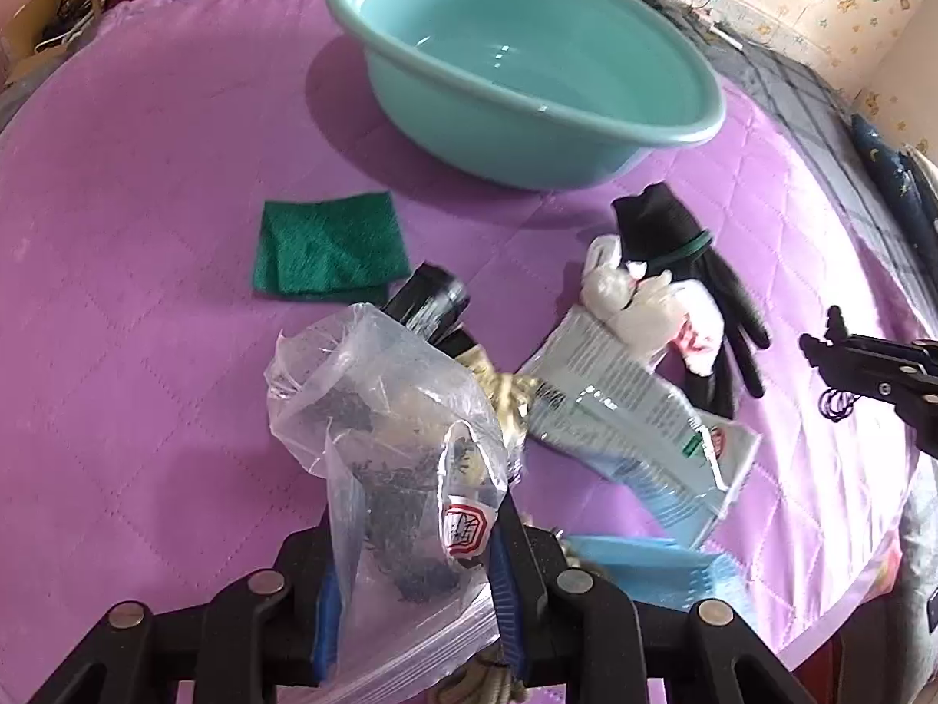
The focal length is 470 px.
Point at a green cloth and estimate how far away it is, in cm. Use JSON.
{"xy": [328, 250], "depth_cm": 24.0}
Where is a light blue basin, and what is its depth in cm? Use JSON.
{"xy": [507, 60], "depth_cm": 33.9}
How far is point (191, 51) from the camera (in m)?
0.302
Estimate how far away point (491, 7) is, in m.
0.316
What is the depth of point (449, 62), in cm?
32.4
